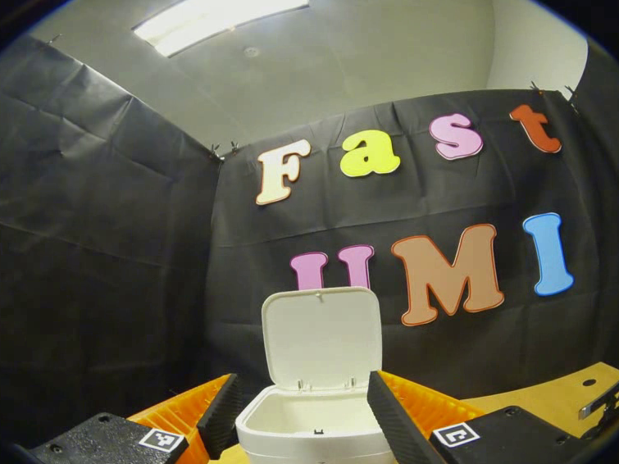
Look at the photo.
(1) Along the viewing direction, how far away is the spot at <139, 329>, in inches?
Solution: Looks like 23.9 in.
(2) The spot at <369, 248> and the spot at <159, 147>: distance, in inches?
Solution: Roughly 33.8 in.
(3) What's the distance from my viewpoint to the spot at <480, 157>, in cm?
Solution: Roughly 69.0 cm from the viewpoint.
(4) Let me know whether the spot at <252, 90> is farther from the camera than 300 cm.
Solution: No.
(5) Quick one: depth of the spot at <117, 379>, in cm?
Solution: Roughly 45.9 cm.
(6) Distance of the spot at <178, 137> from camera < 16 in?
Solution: No.
